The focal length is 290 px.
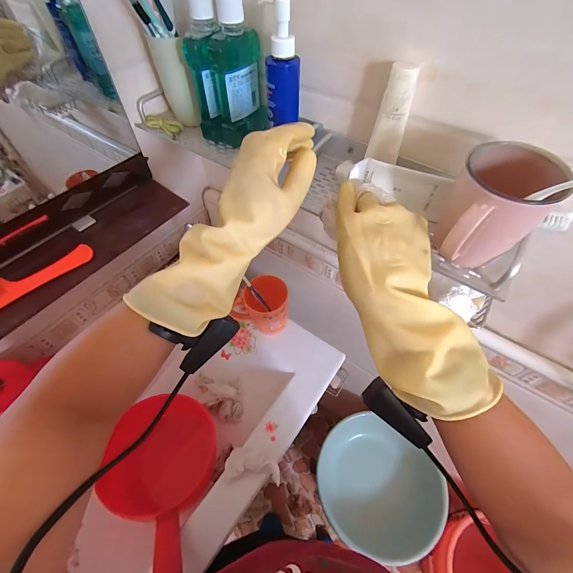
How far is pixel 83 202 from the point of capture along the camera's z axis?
1.594ft

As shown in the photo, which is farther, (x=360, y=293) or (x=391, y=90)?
(x=391, y=90)

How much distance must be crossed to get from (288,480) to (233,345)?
87.5 centimetres

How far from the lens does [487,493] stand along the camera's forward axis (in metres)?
0.247

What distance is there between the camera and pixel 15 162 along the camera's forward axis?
5.798 ft

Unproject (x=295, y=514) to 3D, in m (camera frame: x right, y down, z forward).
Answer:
(0.035, 0.875, 1.128)

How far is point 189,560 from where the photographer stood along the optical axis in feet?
1.345

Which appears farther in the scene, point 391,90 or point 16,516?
point 391,90

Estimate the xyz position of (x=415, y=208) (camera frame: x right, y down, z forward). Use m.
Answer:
(0.162, -0.097, 0.369)

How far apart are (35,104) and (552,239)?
1.152m

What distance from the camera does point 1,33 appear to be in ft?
1.744

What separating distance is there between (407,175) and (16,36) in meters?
0.768

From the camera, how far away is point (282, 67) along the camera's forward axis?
13.53 inches

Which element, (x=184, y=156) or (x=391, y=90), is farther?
(x=184, y=156)

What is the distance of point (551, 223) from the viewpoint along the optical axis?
0.308 m

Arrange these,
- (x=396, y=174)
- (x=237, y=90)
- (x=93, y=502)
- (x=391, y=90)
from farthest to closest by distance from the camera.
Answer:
(x=93, y=502) > (x=237, y=90) > (x=396, y=174) > (x=391, y=90)

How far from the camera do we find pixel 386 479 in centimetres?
89.9

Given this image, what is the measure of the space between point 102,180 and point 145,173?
76mm

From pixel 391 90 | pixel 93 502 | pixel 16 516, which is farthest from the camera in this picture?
pixel 93 502

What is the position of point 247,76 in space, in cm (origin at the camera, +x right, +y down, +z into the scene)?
(-5.3, -28.7, 40.2)

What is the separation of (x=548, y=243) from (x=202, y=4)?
512 millimetres

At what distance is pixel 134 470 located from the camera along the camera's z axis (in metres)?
0.530
